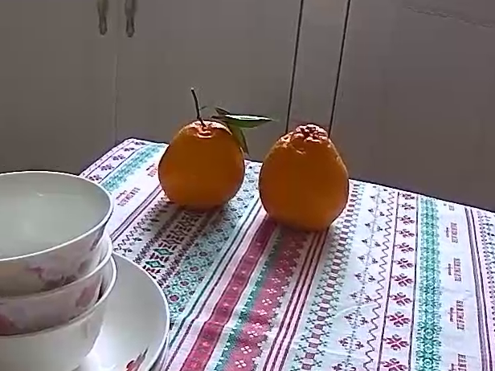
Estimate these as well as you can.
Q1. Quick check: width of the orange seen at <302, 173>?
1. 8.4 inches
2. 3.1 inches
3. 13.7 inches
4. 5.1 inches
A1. 2

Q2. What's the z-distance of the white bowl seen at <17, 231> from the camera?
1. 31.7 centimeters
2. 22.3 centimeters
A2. 1

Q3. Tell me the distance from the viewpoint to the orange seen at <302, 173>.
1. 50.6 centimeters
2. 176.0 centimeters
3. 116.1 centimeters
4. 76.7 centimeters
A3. 1

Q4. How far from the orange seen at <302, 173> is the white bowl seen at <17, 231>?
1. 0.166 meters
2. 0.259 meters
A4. 2

